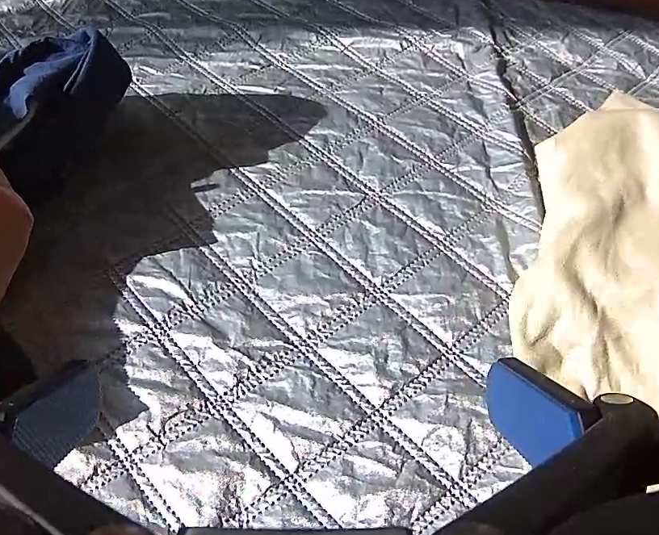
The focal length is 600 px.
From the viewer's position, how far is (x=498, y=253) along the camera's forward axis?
0.34 m

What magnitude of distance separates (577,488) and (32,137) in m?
0.33

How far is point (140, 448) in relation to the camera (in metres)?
0.25

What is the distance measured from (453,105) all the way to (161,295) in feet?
0.82

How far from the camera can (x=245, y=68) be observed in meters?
0.44

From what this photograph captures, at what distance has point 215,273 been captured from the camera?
315 mm

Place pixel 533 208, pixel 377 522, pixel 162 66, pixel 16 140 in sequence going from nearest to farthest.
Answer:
pixel 377 522
pixel 16 140
pixel 533 208
pixel 162 66

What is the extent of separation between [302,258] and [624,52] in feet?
1.26

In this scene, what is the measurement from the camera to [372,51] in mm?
456

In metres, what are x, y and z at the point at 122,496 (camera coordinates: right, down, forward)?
(-0.088, 0.101, 0.237)

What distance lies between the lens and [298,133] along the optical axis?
1.285 ft

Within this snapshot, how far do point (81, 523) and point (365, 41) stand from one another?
17.84 inches

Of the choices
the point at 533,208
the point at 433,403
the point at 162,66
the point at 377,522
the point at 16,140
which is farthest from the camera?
the point at 162,66

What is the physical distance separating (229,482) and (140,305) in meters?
0.10

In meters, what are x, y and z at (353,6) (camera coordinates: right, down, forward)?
(0.023, -0.231, 0.500)

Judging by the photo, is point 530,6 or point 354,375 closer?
point 354,375

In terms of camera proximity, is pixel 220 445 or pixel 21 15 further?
pixel 21 15

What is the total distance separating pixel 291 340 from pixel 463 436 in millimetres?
95

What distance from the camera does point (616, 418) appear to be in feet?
0.30

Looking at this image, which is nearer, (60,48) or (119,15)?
(60,48)

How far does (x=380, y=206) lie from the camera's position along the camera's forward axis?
35.5 centimetres

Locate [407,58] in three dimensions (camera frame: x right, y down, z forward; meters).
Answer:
(0.063, -0.164, 0.455)

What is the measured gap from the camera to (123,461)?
9.80 inches
